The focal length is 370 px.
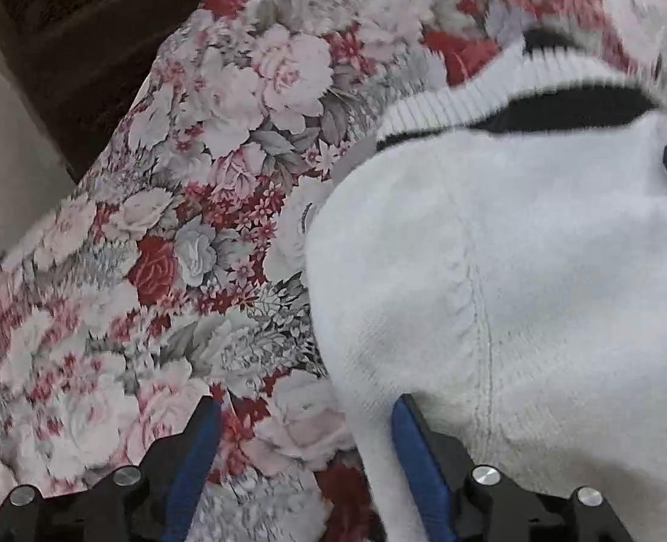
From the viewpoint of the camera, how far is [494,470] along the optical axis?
2.90 inches

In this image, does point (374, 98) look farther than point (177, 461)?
Yes

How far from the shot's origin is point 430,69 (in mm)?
243

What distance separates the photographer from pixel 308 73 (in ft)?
0.990

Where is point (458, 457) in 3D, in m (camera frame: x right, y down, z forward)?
(0.033, 0.046, 0.082)

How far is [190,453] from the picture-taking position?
0.082 meters

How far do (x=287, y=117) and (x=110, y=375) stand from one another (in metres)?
0.275

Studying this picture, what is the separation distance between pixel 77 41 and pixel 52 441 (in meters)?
0.648

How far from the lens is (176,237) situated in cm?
33.9

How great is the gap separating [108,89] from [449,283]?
0.706 m

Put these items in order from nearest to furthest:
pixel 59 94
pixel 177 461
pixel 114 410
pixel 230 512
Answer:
pixel 177 461, pixel 230 512, pixel 114 410, pixel 59 94

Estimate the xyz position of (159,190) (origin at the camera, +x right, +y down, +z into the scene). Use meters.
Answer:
(-0.195, -0.096, 0.383)

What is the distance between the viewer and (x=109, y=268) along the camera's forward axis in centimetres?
33.3

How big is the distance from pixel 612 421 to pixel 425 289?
0.081m

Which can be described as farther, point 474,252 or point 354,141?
point 354,141

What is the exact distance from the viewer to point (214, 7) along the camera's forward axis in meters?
0.341

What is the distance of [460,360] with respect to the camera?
0.117m

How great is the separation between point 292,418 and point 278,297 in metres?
0.097

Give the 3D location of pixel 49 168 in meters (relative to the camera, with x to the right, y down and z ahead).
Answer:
(-0.689, -0.279, 0.698)

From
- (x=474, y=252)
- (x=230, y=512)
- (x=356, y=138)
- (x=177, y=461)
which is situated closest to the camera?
(x=177, y=461)

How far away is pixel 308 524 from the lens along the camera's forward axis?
0.534 feet

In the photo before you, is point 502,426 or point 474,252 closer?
point 502,426

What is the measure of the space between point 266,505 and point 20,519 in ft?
0.520
